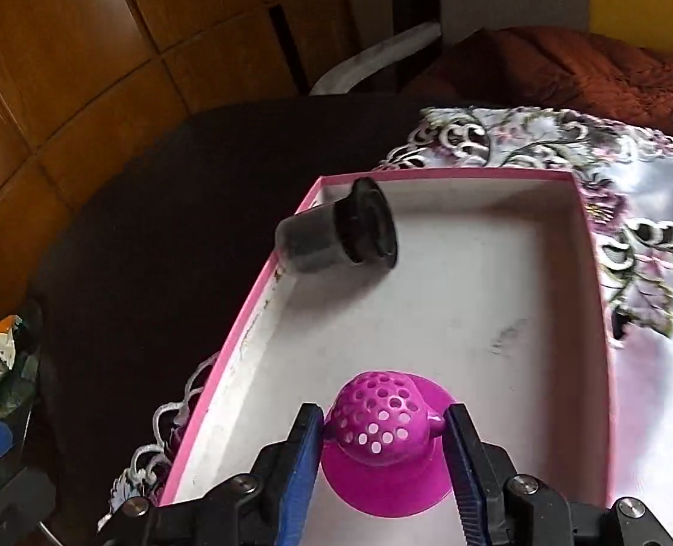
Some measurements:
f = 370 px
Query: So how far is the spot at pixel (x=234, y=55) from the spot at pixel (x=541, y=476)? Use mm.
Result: 1132
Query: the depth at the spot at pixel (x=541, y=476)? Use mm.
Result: 121
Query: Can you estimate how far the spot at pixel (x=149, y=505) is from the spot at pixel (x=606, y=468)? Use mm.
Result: 145
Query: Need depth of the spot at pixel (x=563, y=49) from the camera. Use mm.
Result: 470
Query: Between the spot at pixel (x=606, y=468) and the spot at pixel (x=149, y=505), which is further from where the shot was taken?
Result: spot at pixel (x=606, y=468)
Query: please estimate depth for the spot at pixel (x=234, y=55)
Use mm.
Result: 909
